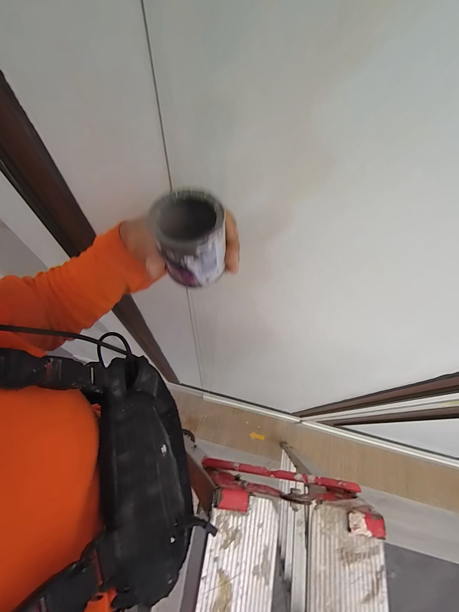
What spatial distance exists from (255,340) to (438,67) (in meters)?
0.615

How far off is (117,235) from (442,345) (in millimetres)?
654

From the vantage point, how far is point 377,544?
0.268m

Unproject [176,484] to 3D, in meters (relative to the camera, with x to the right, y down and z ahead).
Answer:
(-0.056, 0.188, 0.254)

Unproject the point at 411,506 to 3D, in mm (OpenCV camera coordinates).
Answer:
(1393, 1538, 1853)

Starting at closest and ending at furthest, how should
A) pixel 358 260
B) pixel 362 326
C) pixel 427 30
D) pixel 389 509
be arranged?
1. pixel 427 30
2. pixel 358 260
3. pixel 362 326
4. pixel 389 509

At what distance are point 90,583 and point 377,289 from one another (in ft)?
1.972

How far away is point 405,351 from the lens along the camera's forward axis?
1.875 ft

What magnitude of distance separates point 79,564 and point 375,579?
296 mm

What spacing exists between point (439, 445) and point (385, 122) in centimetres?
188.1

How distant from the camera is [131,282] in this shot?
0.353 metres

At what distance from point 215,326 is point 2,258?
1.772ft

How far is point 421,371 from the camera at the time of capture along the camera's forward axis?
0.611 meters

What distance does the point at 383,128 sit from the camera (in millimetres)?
305

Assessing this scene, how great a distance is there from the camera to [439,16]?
208mm

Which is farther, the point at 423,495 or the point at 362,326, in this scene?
the point at 423,495

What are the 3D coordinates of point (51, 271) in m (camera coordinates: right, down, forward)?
(-0.260, -0.050, 0.353)

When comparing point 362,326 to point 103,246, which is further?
point 362,326

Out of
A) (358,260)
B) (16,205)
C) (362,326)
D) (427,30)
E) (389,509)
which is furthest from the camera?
(389,509)

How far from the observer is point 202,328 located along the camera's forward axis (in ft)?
2.613

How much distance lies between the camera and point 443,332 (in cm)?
50.3

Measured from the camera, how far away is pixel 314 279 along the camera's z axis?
0.551 metres

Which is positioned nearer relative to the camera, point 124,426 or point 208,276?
point 208,276
